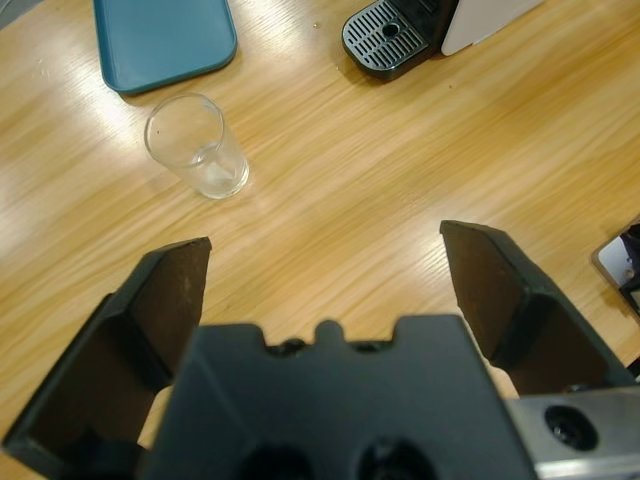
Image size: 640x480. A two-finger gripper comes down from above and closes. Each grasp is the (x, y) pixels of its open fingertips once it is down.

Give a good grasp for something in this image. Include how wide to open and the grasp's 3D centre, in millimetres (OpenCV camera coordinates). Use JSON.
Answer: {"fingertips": [[162, 176], [233, 118]], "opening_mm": 90, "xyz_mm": [-126, -110, 291]}

